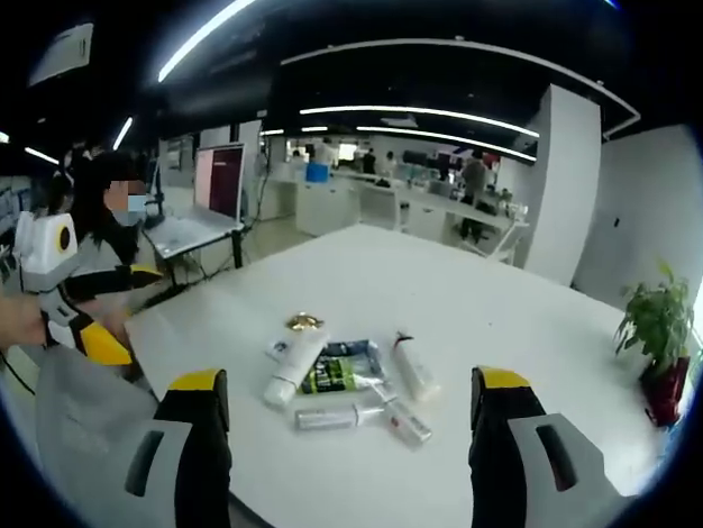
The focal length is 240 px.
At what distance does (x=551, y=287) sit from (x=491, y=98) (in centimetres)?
376.6

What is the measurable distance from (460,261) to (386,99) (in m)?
4.343

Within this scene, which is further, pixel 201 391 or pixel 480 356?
pixel 480 356

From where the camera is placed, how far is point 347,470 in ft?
0.717

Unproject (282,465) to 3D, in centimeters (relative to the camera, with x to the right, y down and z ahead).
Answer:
(-8.7, 25.6, 21.2)

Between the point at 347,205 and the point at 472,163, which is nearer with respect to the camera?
the point at 347,205

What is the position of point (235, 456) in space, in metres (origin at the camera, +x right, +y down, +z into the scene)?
(-0.151, 0.252, 0.206)

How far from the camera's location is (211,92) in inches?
18.34

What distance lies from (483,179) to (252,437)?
14.104 ft

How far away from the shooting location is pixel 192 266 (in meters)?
1.787

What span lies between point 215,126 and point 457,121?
16.571 ft

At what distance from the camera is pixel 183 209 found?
76.6 cm

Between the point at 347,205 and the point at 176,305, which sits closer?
the point at 176,305

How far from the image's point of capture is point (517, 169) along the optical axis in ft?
13.215

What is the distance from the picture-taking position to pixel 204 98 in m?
0.483

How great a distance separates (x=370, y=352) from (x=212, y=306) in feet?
1.248

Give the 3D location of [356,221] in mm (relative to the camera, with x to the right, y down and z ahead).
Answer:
(50, -415, 2324)

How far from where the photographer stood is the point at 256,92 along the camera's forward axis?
414 mm

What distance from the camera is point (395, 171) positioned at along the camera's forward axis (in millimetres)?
5149

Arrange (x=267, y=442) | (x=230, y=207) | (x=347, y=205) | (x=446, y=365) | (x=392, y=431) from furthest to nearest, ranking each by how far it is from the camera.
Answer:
(x=347, y=205) > (x=230, y=207) > (x=446, y=365) > (x=392, y=431) > (x=267, y=442)

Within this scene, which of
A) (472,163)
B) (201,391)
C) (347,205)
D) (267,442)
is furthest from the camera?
(472,163)

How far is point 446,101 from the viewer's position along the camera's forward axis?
11.191 feet

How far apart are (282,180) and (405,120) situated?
3.117 meters
